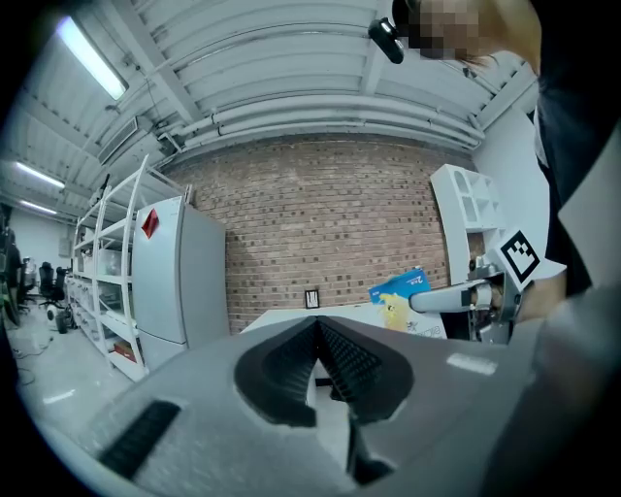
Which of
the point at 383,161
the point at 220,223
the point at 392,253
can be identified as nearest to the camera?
the point at 220,223

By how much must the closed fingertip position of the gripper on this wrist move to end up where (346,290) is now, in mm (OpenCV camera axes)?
(267, 324, 1063)

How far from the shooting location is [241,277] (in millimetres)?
1192

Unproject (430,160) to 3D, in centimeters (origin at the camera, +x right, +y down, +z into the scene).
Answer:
(144.7, -105.9, 137.5)

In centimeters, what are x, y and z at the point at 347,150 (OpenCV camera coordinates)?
(36.0, -100.7, 137.1)

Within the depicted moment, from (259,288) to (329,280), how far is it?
23.62 inches

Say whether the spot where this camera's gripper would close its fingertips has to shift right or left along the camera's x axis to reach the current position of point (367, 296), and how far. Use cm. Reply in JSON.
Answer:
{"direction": "right", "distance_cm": 44.6}

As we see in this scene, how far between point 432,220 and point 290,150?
165.1cm

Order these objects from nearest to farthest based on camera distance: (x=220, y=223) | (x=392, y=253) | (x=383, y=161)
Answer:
(x=220, y=223) < (x=392, y=253) < (x=383, y=161)

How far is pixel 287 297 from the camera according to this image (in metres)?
1.168

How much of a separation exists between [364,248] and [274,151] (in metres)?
1.344

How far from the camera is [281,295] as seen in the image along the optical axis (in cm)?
117.1

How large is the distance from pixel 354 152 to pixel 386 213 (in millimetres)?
731

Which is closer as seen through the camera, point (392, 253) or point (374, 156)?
point (392, 253)

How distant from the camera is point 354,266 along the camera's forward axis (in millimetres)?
1202

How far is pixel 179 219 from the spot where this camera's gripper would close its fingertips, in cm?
97.4

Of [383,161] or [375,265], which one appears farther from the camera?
[383,161]

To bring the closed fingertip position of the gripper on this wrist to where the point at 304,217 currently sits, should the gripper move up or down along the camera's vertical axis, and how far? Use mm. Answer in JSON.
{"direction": "up", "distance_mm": 297}

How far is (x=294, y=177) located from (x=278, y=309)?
1.214m

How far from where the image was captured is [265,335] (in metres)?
0.073

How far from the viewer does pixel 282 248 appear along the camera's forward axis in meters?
1.226

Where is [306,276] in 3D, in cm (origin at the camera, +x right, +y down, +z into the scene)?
(-6.5, 25.4, 119.3)

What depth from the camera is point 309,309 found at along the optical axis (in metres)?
1.126

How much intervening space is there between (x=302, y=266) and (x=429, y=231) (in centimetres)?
129.8

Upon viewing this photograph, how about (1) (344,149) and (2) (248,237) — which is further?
(1) (344,149)

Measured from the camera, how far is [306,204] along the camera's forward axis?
1281 millimetres

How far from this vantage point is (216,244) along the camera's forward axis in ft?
3.434
